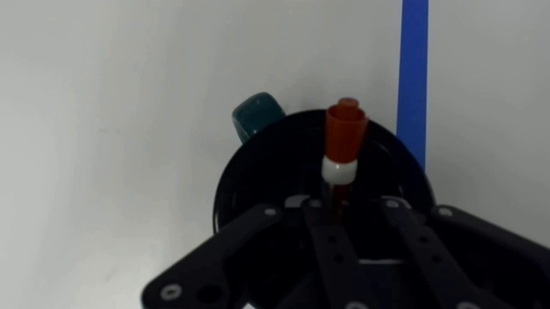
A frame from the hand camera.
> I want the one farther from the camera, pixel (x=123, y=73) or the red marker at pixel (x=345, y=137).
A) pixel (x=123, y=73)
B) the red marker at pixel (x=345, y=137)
A) pixel (x=123, y=73)
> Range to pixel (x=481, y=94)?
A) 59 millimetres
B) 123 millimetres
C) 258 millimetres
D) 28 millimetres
C) 258 millimetres
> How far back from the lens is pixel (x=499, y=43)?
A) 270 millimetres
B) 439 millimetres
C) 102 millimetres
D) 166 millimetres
A) 270 millimetres
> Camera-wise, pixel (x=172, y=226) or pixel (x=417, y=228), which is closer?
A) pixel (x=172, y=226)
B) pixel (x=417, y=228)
B) pixel (x=417, y=228)
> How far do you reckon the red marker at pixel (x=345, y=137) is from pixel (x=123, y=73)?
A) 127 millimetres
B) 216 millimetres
B) 216 millimetres
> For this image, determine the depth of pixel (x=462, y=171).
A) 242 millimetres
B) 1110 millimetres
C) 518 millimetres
A) 242 millimetres
